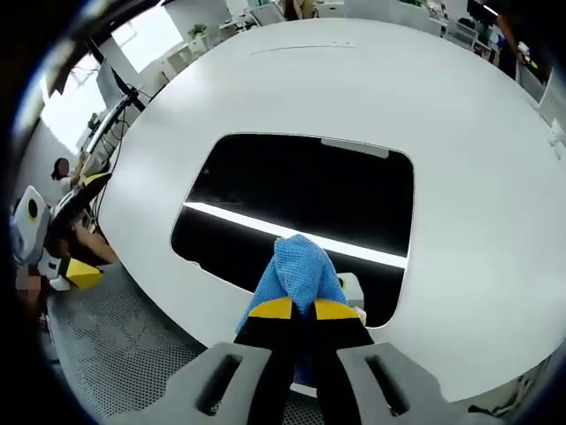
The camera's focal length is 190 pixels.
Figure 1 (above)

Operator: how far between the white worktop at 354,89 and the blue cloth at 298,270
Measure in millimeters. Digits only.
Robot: 274
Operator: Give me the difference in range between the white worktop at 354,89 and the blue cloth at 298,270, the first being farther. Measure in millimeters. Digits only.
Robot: 128
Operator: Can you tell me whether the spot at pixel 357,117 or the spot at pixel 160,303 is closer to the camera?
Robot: spot at pixel 160,303
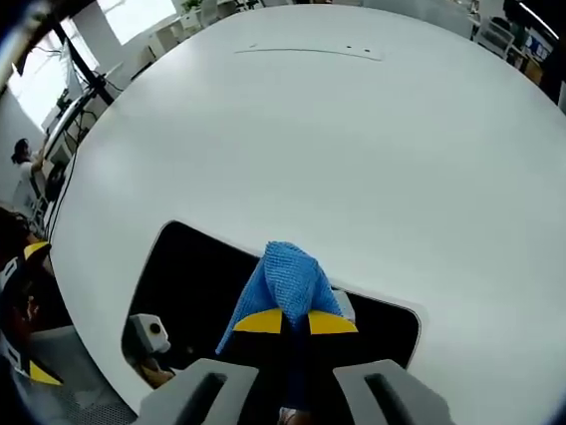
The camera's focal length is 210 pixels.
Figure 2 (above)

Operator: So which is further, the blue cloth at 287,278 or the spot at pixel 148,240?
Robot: spot at pixel 148,240
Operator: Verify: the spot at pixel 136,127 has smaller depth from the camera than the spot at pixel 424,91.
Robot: No
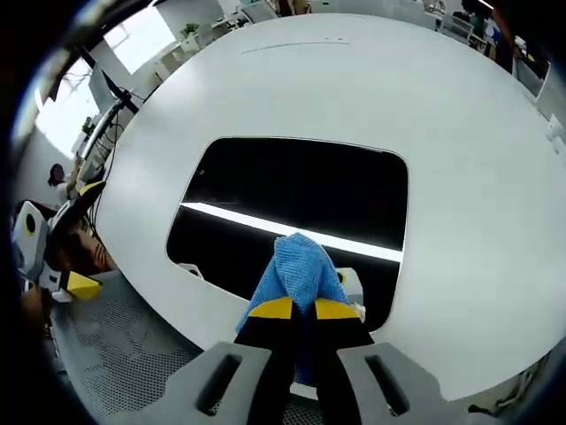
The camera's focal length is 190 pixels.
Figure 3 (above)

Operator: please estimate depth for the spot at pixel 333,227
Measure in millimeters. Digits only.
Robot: 144
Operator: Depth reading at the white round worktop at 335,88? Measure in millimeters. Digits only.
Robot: 221
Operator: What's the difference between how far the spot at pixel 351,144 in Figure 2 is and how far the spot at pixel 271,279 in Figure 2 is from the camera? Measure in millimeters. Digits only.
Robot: 83
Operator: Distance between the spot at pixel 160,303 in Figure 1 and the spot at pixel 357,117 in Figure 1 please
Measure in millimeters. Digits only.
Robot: 329
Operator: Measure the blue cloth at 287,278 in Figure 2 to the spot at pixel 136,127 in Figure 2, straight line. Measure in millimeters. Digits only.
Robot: 376
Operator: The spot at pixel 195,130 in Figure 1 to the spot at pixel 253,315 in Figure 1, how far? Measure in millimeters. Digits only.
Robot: 310
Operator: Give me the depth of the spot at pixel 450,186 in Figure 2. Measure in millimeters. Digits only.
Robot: 148
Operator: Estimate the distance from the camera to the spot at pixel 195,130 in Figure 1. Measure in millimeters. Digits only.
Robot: 267
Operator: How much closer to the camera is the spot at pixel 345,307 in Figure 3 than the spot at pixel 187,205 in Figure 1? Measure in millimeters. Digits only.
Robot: 104
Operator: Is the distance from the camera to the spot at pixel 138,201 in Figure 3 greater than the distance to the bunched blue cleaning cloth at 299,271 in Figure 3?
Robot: Yes
